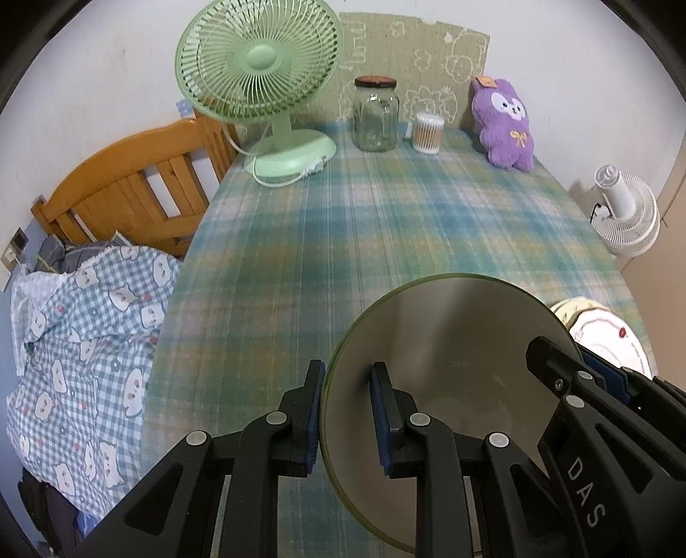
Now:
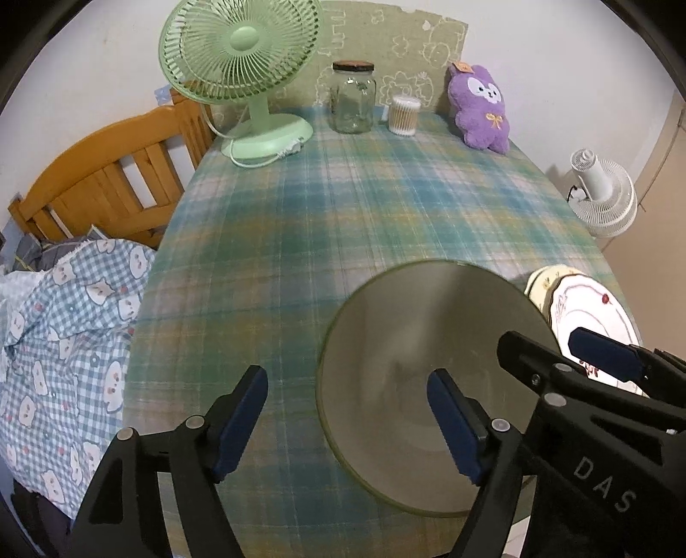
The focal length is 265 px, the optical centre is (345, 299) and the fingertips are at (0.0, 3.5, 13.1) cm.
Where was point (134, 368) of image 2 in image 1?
[156, 385]
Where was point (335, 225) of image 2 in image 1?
[356, 253]
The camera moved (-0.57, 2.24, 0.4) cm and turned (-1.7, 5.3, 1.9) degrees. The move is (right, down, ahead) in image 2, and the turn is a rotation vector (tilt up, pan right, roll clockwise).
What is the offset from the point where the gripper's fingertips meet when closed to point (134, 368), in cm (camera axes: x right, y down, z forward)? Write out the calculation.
Same point in image 1: (156, 385)
Lens distortion: too large to triangulate
Depth ≈ 19.2 cm
Right of the camera ≈ -20.8 cm
Down from the camera ≈ 6.8 cm
From the fingertips = (right, down, depth) - fingertips = (-20.8, 6.8, 19.2) - (0.0, 3.5, 13.1) = (-20.8, 3.3, 6.1) cm
Between the fingers? no
